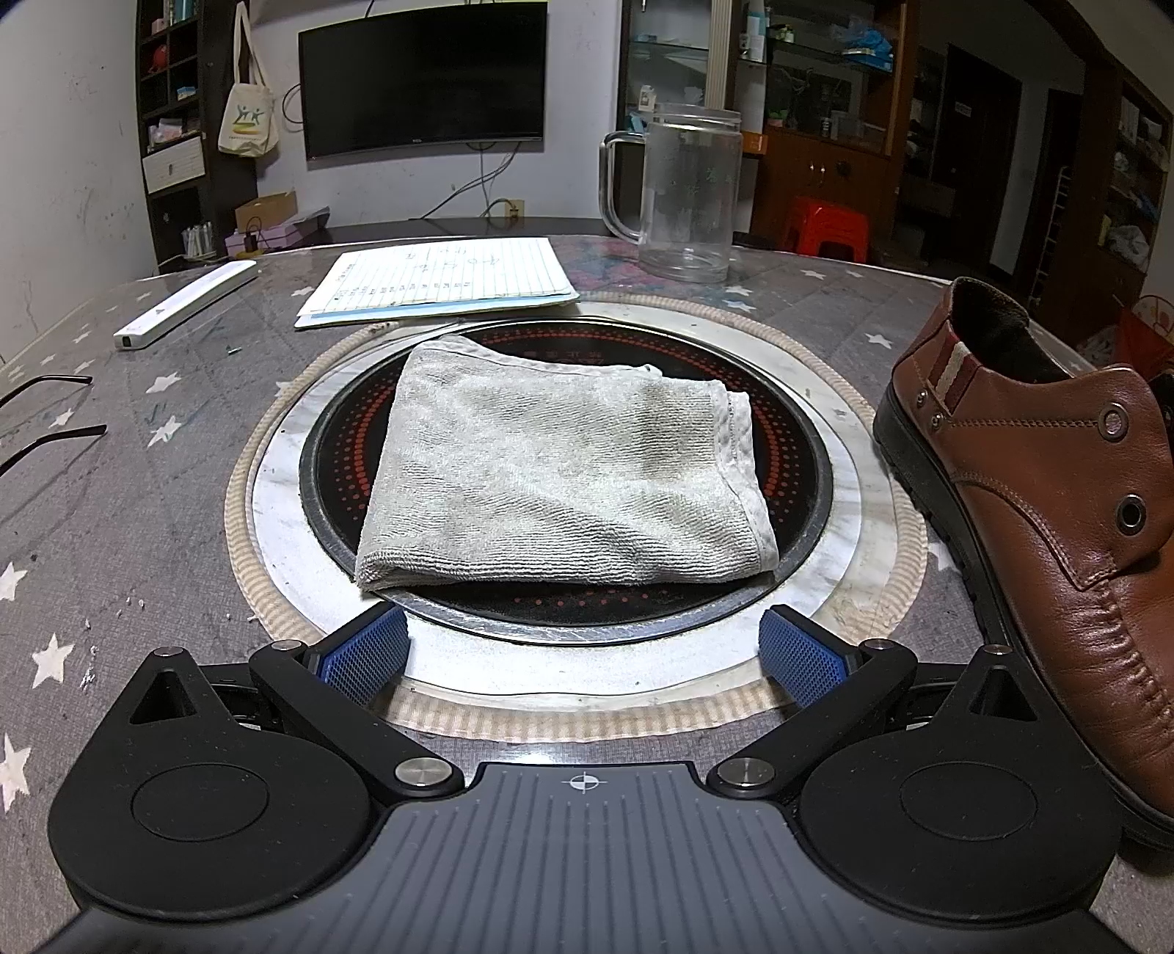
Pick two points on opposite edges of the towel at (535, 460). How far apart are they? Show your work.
True size ~ 13.8 cm
Edges: (379, 463), (753, 456)
Apparent size = sqrt((753 - 379)**2 + (463 - 456)**2) = 374 px
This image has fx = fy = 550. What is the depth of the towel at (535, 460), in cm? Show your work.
Distance from the camera = focal length * true size / apparent size = 550 * 13.8 / 374 = 20.3 cm
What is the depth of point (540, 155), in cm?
195.4
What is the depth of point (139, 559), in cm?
15.3
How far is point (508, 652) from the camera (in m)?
0.145
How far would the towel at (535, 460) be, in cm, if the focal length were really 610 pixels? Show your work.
Distance from the camera = focal length * true size / apparent size = 610 * 13.8 / 374 = 22.5 cm
